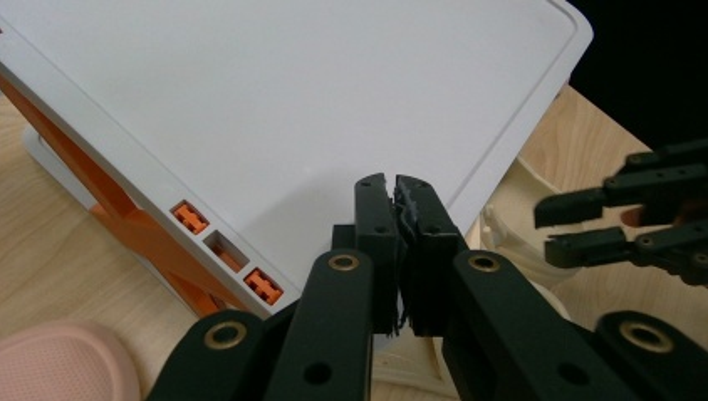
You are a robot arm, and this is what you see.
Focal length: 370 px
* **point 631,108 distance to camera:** 49.4cm
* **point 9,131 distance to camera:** 26.2cm
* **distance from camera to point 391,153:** 13.1cm
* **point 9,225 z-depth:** 23.4cm
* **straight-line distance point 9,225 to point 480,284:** 29.9cm
